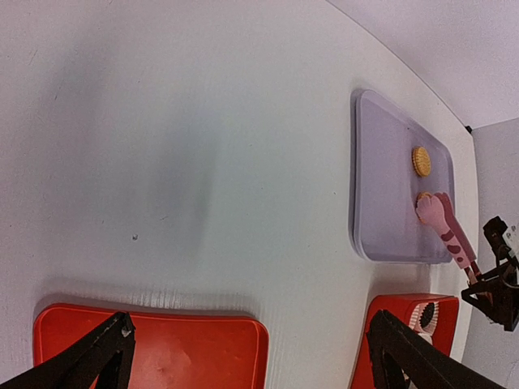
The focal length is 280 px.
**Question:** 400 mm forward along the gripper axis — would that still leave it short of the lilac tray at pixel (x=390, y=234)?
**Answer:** no

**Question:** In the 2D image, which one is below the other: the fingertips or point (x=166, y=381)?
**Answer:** Point (x=166, y=381)

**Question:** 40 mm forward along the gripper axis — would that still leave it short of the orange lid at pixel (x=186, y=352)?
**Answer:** yes

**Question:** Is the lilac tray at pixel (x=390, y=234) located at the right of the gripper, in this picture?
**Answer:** yes

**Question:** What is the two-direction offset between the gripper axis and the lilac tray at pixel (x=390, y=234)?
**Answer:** Right 180 mm, then down 103 mm

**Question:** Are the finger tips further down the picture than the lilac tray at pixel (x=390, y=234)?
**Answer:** Yes

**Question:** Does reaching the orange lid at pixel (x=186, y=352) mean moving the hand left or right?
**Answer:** Left!

